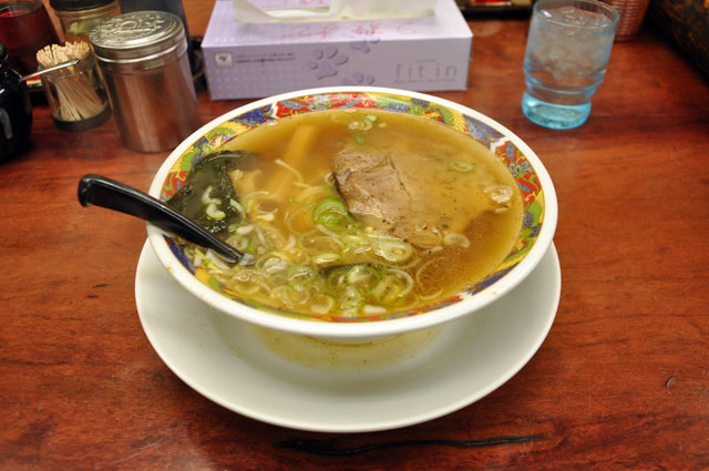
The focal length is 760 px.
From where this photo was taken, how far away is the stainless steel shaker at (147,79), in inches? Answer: 21 in
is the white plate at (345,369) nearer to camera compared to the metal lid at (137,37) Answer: yes
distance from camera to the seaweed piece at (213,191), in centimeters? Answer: 42 cm
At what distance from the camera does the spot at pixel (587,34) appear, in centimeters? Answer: 56 cm
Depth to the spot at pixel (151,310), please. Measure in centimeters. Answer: 39 cm
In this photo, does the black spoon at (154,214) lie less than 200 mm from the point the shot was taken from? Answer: no
